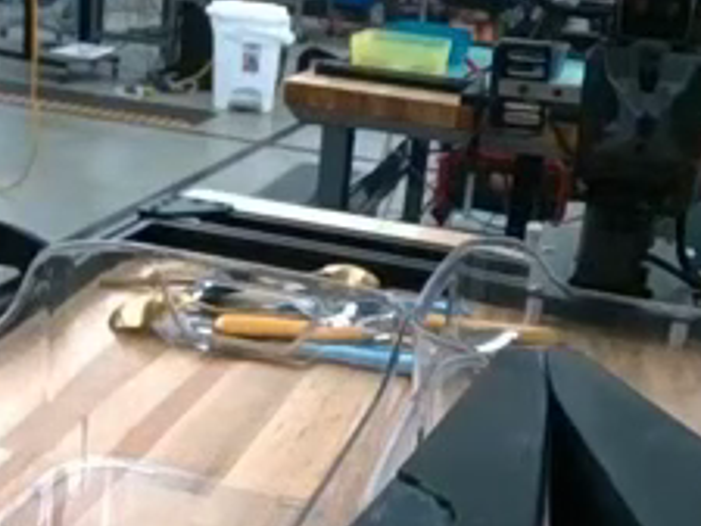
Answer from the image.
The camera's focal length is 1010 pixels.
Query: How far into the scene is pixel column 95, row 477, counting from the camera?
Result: approximately 49.2 cm
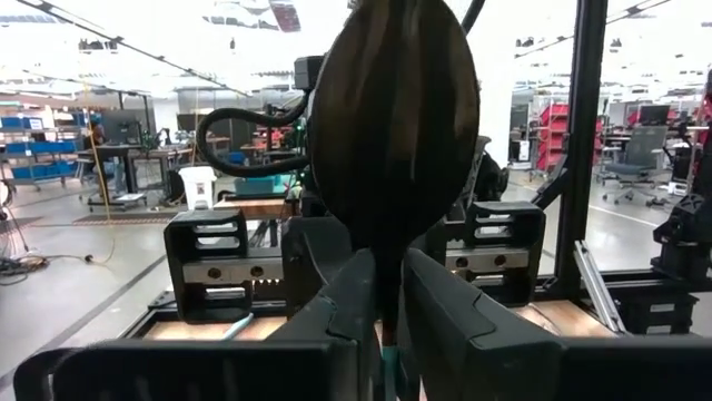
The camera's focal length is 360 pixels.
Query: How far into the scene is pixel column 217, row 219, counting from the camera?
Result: approximately 17.8 cm
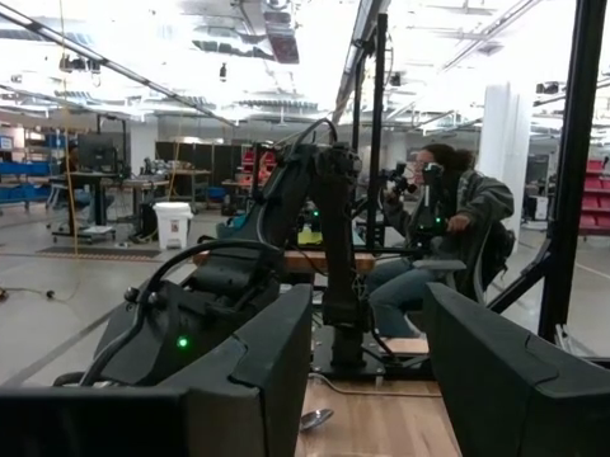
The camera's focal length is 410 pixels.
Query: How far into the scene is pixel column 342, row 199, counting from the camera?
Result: approximately 58.5 cm
